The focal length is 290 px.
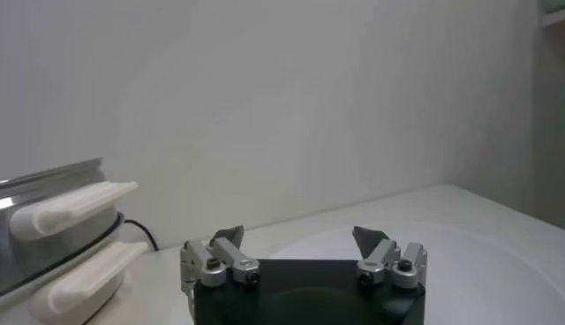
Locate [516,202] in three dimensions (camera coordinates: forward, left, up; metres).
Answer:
(0.646, -0.520, -0.088)

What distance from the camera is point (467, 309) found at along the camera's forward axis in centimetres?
28.1

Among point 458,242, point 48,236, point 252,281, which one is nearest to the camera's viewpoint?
point 252,281

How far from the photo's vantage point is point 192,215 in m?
0.602

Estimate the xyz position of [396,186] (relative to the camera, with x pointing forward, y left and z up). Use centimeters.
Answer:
(61.1, -23.5, -4.9)

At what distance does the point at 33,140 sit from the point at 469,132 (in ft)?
2.944

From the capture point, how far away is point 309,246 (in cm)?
48.3

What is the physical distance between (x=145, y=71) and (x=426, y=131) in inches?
22.65

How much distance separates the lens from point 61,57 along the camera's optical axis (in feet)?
1.817

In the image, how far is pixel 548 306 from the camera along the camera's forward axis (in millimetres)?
264

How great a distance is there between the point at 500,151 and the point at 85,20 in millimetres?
873

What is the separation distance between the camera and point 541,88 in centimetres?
59.2

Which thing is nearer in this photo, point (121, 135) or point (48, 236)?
point (48, 236)

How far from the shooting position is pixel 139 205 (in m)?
0.596

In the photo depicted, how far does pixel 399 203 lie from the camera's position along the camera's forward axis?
0.572m

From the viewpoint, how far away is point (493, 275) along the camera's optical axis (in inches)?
12.47

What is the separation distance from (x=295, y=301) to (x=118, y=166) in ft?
1.902

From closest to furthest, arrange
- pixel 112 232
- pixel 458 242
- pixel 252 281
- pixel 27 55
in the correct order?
pixel 252 281 < pixel 112 232 < pixel 458 242 < pixel 27 55

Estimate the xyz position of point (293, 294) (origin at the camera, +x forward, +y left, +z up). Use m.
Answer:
(0.135, -0.004, -0.061)

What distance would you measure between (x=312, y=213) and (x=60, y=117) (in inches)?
21.54

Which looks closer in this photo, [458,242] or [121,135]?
[458,242]

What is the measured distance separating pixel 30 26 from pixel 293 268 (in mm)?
695

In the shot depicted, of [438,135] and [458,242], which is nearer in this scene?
[458,242]
